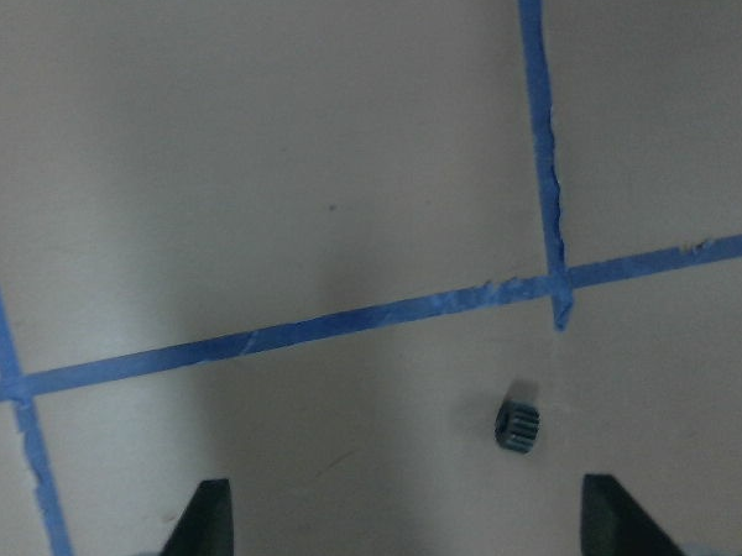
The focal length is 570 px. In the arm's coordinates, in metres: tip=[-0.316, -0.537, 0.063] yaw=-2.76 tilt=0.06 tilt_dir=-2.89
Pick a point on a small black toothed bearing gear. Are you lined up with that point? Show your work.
Small black toothed bearing gear: at (518, 418)
Going straight down, the gripper lands at: (374, 385)
Gap right in the picture ≈ 0.064 m
Gap up in the picture ≈ -0.015 m
Picture right, in the arm's axes = (cos(yaw), sin(yaw)) = (cos(-2.76), sin(-2.76)) = (-0.928, -0.372)
Picture up, in the arm's axes = (-sin(yaw), cos(yaw)) = (0.372, -0.928)
Move = gap right × picture right + gap up × picture up = 0.064 × (-0.928, -0.372) + (-0.015) × (0.372, -0.928) = (-0.065, -0.010) m
New position = tip + move = (-0.316, -0.537) + (-0.065, -0.010) = (-0.381, -0.547) m
Distance to move = √((-0.065)² + (-0.010)²) = 0.066 m
Lined up (within 0.02 m)? 0.066 ≥ 0.02, so no
